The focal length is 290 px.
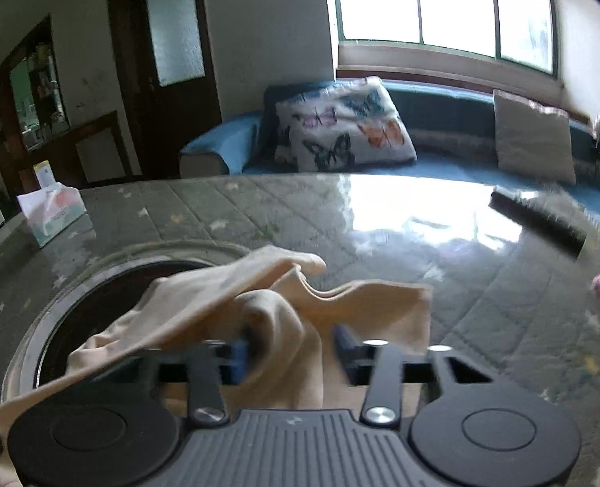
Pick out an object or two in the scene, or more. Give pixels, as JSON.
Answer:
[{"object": "cream garment", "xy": [254, 301]}]

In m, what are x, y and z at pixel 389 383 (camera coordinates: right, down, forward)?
(0.024, 0.036, 0.068)

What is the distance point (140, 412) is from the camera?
0.160 ft

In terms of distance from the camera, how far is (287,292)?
0.17 meters

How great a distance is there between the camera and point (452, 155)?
4.722ft

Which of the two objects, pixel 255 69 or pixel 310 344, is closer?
pixel 310 344

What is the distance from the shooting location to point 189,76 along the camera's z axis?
5.526ft

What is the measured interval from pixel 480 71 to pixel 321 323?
2.52m

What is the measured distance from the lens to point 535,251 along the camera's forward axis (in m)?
0.25

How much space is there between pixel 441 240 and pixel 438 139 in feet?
4.96

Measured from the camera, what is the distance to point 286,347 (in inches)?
5.56

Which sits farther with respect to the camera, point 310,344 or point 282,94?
point 282,94

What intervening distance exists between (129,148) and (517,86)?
3.23 meters

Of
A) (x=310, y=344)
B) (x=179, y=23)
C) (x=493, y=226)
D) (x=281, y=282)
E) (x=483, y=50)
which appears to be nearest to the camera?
(x=310, y=344)

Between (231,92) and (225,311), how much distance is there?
182.9 centimetres

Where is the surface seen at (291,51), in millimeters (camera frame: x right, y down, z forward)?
(-41, -1126, 1454)

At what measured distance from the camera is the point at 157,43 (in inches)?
64.88

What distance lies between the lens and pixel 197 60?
1.58m
